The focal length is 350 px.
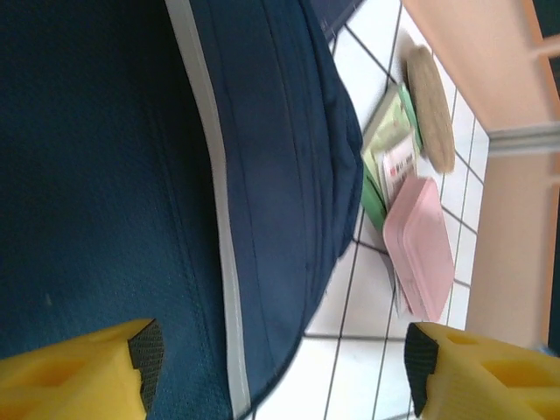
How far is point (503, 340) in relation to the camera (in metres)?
0.644

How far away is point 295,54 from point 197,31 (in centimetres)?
6.2

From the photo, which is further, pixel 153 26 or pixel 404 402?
pixel 404 402

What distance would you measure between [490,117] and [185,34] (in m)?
0.708

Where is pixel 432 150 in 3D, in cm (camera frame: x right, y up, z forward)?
(19.1, 7.6, 42.6)

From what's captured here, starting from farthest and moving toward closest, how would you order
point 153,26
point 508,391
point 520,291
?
point 520,291 > point 153,26 > point 508,391

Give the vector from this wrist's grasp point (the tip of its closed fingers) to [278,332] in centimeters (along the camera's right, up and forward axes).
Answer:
(-0.1, -2.5, 7.5)

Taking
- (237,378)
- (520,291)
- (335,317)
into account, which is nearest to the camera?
(237,378)

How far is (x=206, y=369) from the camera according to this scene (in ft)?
0.474

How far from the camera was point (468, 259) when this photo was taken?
62.4cm

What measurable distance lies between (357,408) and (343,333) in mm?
97

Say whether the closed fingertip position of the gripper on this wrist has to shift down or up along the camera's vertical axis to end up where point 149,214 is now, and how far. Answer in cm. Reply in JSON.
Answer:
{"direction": "up", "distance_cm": 3.3}

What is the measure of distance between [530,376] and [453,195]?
54.8 centimetres

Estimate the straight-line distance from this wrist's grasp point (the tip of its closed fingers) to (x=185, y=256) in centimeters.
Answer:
6.0

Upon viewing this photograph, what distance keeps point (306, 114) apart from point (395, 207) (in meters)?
0.207

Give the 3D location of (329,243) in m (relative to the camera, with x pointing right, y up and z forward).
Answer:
(0.031, -0.019, 0.209)

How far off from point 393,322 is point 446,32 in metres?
0.399

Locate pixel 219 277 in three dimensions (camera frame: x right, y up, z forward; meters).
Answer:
(-0.025, -0.028, 0.147)

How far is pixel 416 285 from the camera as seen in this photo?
1.262 feet

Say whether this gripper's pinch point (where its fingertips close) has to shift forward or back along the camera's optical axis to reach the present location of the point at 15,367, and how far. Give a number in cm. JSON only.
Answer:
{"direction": "back", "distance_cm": 2.7}

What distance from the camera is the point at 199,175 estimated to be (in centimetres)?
14.0

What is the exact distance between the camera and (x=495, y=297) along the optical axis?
2.193 feet

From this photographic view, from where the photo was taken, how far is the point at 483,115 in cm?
64.9

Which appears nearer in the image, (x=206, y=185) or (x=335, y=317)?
(x=206, y=185)

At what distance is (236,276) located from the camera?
5.63 inches

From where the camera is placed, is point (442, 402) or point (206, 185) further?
point (206, 185)

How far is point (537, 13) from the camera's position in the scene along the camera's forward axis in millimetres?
431
